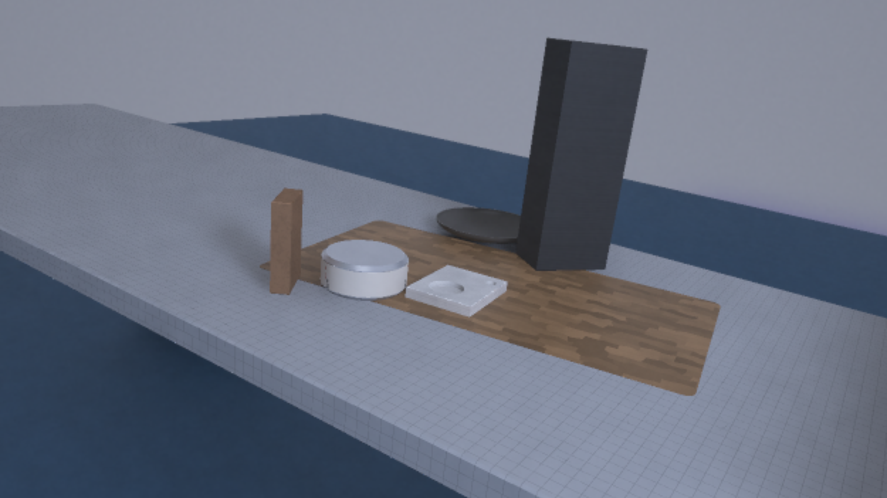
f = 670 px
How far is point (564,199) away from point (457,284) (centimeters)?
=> 16.5 centimeters.
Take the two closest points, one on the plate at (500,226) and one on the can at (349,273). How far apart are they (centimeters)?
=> 14.9 centimeters.
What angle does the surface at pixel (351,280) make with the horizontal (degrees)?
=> 90°.
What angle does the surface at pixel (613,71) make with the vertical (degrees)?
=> 0°.
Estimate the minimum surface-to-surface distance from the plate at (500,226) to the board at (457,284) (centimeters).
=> 10.6 centimeters.
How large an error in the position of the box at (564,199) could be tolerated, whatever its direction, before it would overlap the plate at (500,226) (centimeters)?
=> 1.1 centimeters.
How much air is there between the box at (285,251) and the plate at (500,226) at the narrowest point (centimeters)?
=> 22.2 centimeters.
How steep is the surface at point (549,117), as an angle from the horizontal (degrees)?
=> 90°.
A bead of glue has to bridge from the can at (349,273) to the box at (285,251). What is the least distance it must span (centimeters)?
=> 2.2 centimeters.
